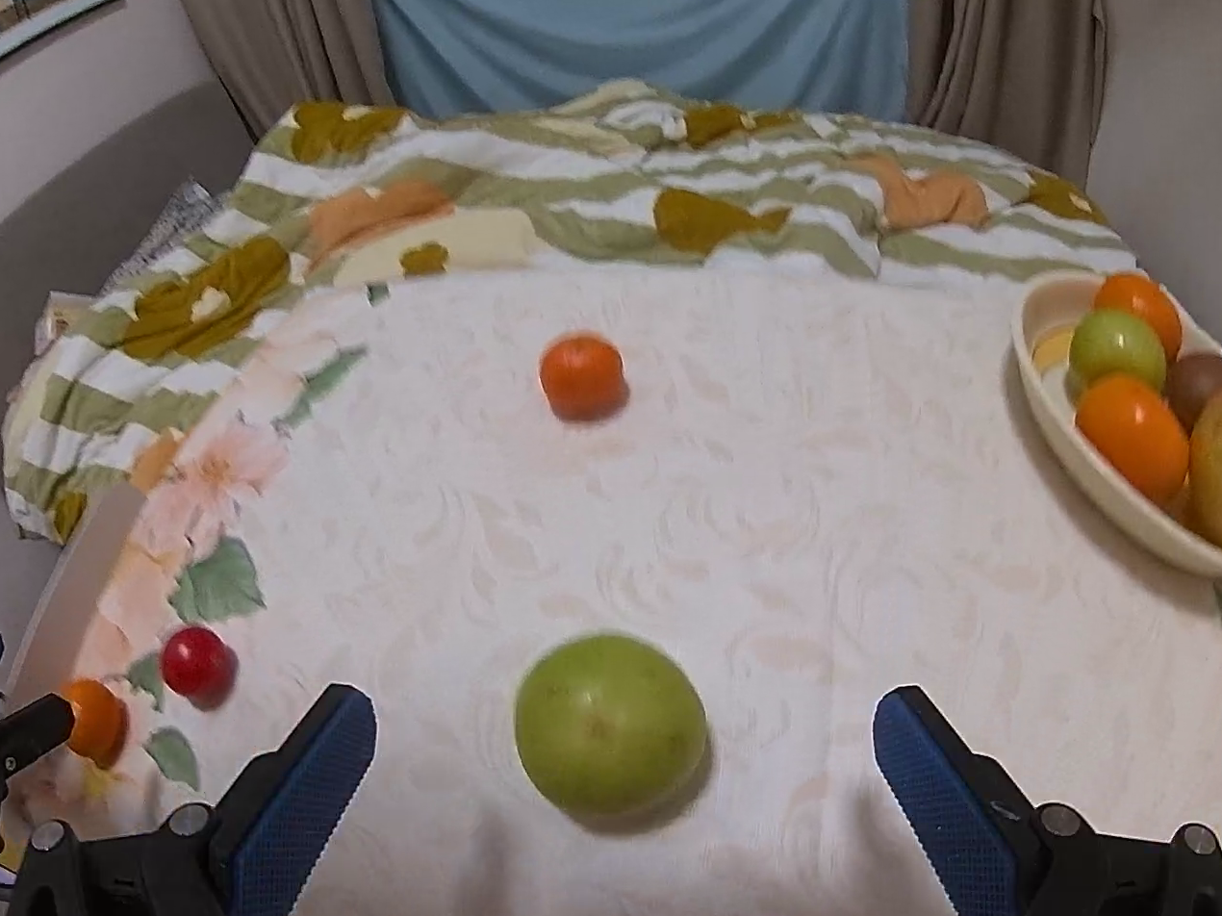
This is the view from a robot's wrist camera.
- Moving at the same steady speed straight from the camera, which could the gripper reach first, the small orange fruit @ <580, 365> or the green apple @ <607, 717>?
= the green apple
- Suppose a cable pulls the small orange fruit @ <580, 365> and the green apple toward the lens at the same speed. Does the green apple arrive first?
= yes
